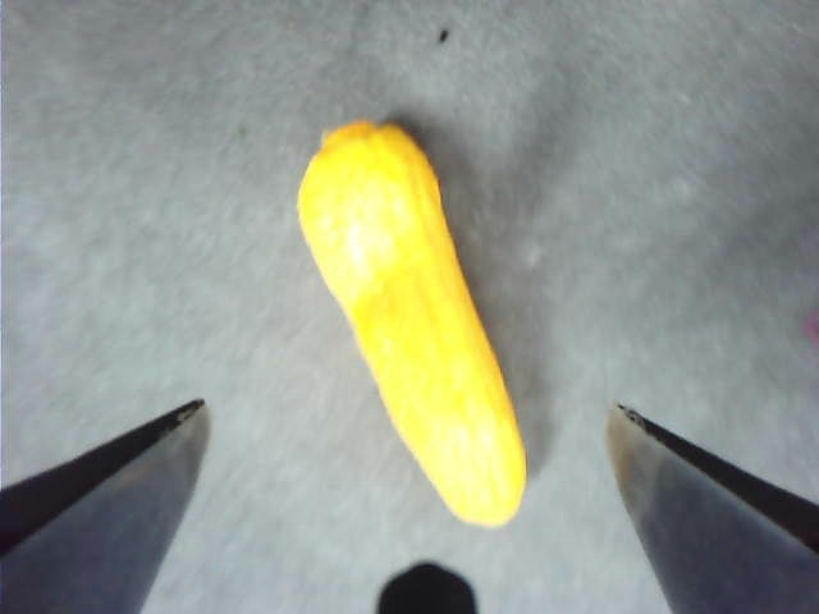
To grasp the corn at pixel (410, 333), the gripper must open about 3.9 centimeters.
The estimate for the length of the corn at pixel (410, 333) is 13.2 centimeters.
